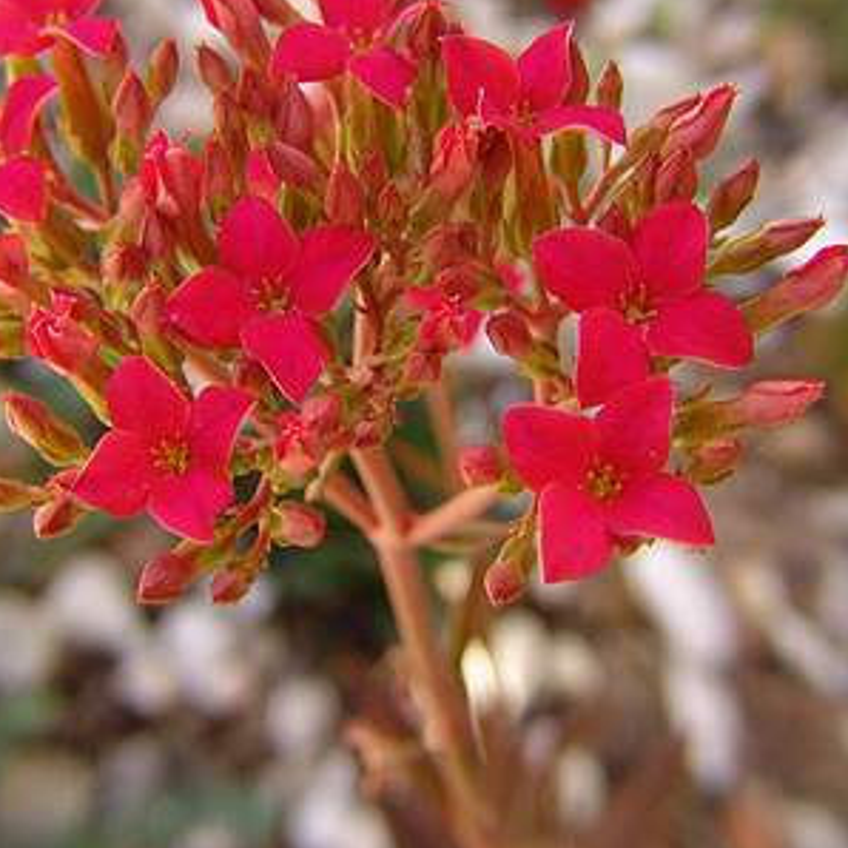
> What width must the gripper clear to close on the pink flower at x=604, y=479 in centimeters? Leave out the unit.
1.4
